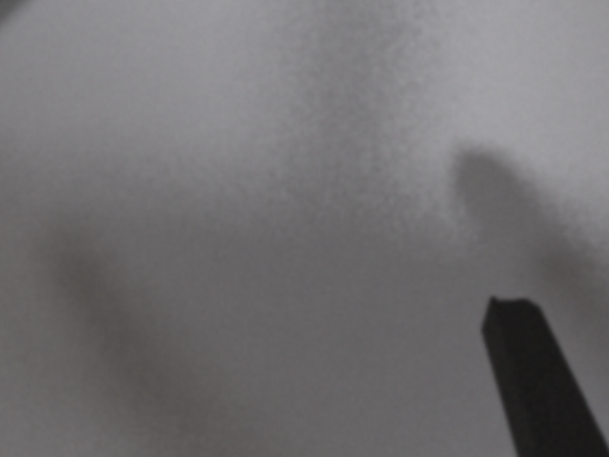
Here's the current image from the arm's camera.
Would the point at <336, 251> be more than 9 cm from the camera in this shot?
Yes.
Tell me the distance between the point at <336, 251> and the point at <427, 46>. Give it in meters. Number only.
0.033
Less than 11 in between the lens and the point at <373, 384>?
Yes.
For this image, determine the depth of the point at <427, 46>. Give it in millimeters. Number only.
145
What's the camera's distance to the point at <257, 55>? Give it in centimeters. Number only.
14.8
